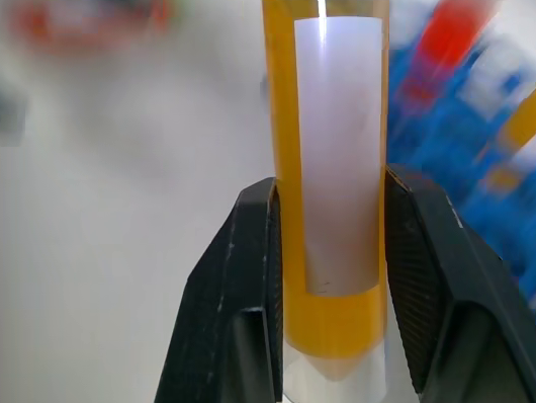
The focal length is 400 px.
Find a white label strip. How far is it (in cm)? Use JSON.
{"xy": [340, 47], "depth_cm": 7.8}
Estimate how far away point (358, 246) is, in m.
0.088
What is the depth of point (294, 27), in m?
0.079
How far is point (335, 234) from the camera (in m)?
0.087
